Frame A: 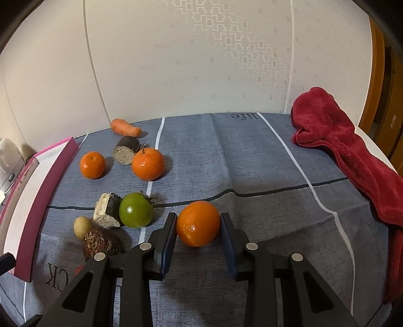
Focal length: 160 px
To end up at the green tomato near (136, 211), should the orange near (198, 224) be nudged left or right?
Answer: left
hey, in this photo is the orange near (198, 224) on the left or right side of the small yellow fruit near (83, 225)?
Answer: right
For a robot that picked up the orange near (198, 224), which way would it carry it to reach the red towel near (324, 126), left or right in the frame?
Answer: right
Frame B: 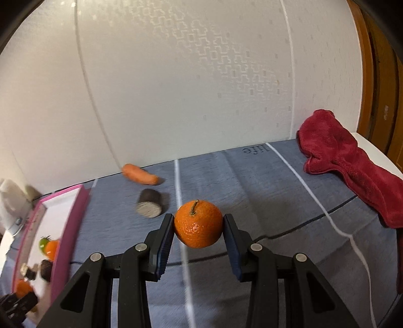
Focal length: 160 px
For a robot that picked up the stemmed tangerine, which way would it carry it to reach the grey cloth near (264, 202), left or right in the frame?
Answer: right
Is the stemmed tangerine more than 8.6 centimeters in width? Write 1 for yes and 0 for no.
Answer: 0
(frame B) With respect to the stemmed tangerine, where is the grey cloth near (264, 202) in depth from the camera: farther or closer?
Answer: farther
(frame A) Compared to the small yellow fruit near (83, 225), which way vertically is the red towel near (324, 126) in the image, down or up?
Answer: up
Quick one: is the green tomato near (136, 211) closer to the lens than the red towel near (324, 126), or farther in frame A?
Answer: closer
